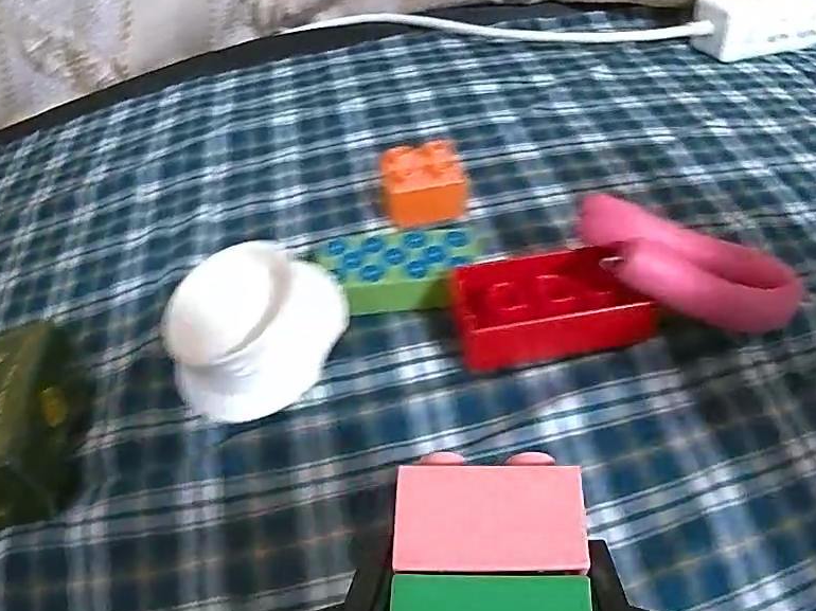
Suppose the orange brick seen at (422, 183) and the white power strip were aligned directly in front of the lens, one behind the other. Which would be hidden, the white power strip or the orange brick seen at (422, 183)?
the white power strip
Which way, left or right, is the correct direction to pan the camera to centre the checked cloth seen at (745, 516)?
right
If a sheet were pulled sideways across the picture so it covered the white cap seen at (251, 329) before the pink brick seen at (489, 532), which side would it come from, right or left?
left
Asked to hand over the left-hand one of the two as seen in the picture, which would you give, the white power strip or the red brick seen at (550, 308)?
the red brick
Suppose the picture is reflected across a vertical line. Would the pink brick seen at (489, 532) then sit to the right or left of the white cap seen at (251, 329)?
left
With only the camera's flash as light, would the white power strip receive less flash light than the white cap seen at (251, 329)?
yes
